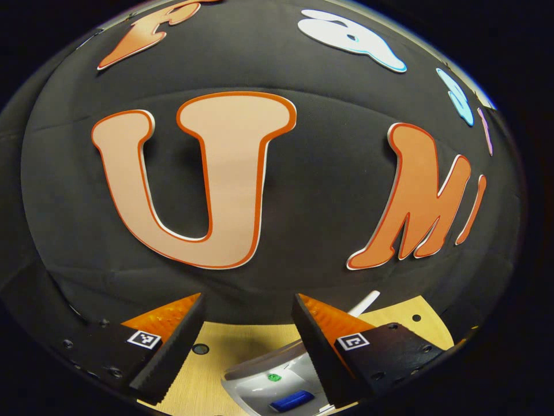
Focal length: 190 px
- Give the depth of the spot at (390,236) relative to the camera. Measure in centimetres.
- 30.7 cm
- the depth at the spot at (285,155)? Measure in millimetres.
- 224 mm
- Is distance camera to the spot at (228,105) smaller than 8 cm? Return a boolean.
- false
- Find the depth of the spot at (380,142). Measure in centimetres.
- 23.3 cm
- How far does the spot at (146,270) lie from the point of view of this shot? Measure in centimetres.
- 29.4 cm
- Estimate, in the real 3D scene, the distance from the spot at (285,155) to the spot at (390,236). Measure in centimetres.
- 26.3 cm
